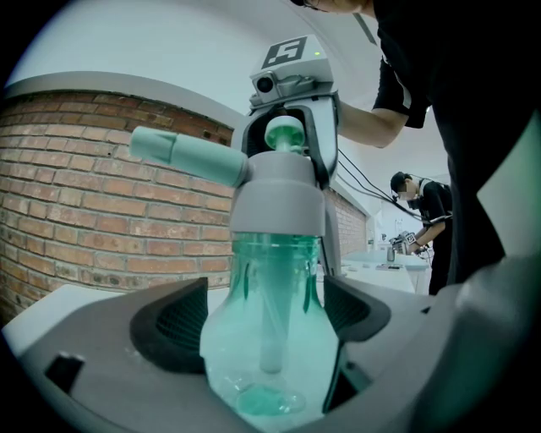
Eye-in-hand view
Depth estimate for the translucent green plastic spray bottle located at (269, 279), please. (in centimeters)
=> 6.2
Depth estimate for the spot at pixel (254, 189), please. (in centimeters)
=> 6.9
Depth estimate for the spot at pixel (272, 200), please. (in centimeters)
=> 6.6
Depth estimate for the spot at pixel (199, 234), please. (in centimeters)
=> 42.3
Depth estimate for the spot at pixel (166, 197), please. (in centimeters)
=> 36.1
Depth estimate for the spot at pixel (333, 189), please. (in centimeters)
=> 116.4
